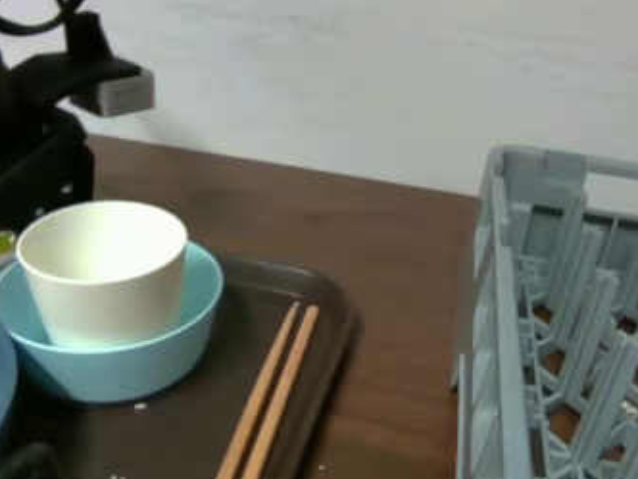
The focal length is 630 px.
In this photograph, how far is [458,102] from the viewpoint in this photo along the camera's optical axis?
57.5 cm

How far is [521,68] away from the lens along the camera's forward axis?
1.802 ft

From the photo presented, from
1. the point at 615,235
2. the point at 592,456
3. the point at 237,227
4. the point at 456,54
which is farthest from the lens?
the point at 456,54

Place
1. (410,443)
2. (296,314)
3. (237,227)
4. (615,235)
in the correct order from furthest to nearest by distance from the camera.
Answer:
(237,227) > (615,235) > (296,314) > (410,443)

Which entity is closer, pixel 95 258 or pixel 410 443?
pixel 410 443

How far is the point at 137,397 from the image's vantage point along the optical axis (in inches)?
13.06

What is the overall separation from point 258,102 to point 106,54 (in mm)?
255

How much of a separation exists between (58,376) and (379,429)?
0.538ft

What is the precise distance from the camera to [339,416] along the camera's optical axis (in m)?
0.333

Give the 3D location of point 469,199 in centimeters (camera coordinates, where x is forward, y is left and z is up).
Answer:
(60.0, -14.7, 3.9)

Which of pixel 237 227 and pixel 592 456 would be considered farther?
pixel 237 227

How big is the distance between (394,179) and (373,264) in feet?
0.550

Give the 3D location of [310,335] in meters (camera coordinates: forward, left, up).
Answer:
(0.380, 0.005, -0.059)

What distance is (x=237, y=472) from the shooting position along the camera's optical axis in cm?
28.7

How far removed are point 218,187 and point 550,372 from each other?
1.110 feet

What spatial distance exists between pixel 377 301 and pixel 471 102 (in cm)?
23.9

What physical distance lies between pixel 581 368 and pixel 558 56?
1.000 ft

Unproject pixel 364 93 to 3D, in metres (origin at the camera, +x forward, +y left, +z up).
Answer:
(0.593, -0.044, 0.137)

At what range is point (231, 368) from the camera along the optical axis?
1.183ft

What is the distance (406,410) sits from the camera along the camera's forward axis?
1.116 ft

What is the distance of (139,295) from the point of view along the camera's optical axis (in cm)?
29.6

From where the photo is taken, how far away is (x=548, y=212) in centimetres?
45.6

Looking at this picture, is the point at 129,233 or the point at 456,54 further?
the point at 456,54
